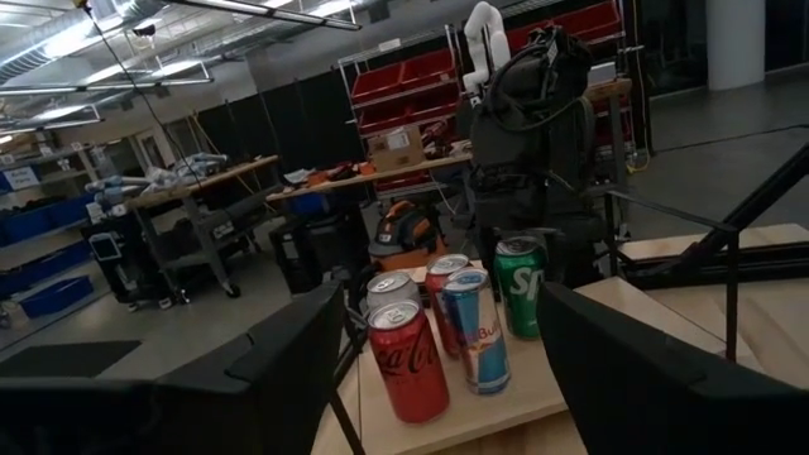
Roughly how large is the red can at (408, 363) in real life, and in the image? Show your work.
Actual span ≈ 12.9 cm
Edges: (389, 304), (428, 420)
Span in pixels = √((428 − 389)² + (420 − 304)²) = 122 px
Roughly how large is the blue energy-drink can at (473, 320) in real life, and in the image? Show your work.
Actual span ≈ 14.0 cm
Edges: (461, 271), (493, 393)
Span in pixels = √((493 − 461)² + (393 − 271)²) = 126 px
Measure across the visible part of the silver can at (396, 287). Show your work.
Actual span ≈ 5.8 cm
Edges: (368, 294), (415, 284)
Span in pixels = √((415 − 368)² + (294 − 284)²) = 48 px
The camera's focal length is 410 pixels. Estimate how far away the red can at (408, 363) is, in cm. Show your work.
Depth = focal length × actual span ÷ span in pixels = 410 × 12.9 ÷ 122 = 43.4 cm
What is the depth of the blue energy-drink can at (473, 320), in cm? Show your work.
Depth = focal length × actual span ÷ span in pixels = 410 × 14.0 ÷ 126 = 45.6 cm
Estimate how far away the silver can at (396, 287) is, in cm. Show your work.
Depth = focal length × actual span ÷ span in pixels = 410 × 5.8 ÷ 48 = 49.5 cm
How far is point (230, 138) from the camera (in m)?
4.781
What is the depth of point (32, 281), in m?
4.389
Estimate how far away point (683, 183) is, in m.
3.181
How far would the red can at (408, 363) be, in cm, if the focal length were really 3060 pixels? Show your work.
Depth = focal length × actual span ÷ span in pixels = 3060 × 12.9 ÷ 122 = 323.6 cm
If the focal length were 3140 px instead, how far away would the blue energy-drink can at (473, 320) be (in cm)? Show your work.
Depth = focal length × actual span ÷ span in pixels = 3140 × 14.0 ÷ 126 = 348.9 cm
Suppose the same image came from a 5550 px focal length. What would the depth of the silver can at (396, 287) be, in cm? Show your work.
Depth = focal length × actual span ÷ span in pixels = 5550 × 5.8 ÷ 48 = 670.6 cm
